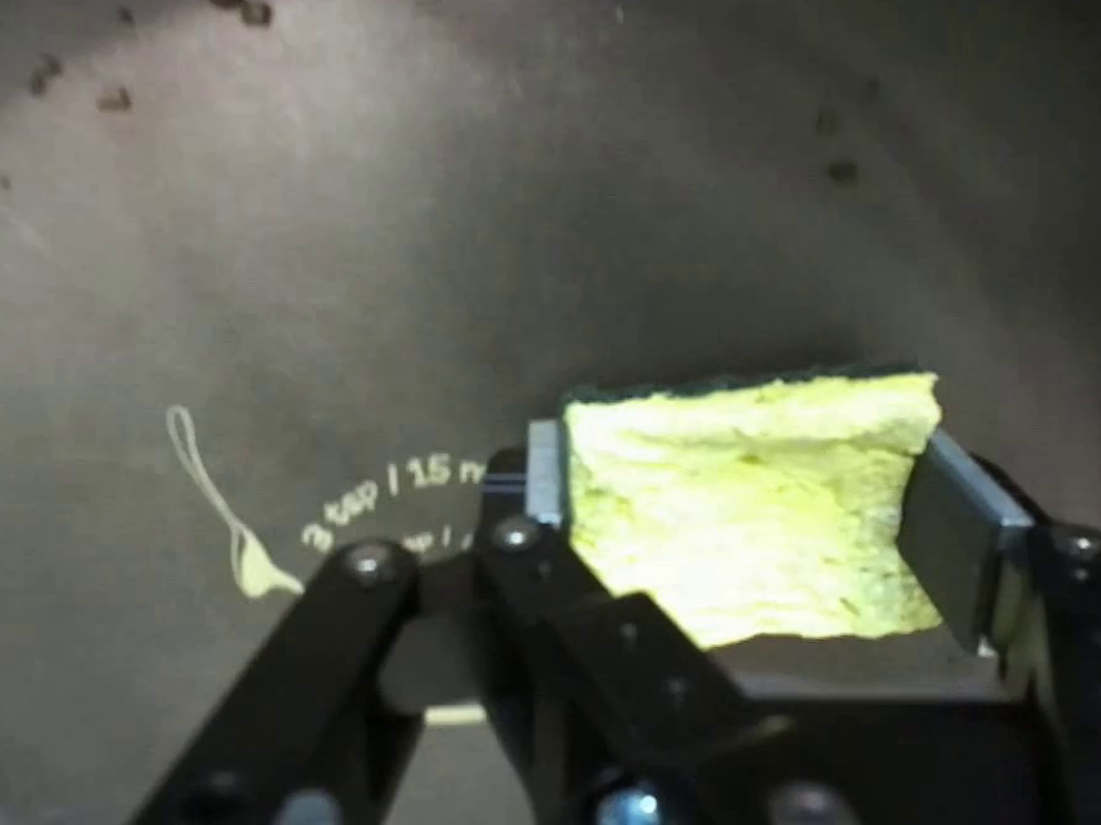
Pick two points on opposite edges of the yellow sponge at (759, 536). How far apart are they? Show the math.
True size ~ 4.5 cm
Endpoints: (750, 383), (766, 636)
Size in pixels = sqrt((766 - 750)**2 + (636 - 383)**2) = 254 px
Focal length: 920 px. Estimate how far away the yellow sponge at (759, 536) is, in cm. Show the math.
Depth = focal length * true size / size in pixels = 920 * 4.5 / 254 = 16.3 cm
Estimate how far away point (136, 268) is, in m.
0.160
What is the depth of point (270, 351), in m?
0.166
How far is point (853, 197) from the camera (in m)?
0.158
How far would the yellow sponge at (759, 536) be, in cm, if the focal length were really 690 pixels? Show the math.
Depth = focal length * true size / size in pixels = 690 * 4.5 / 254 = 12.2 cm
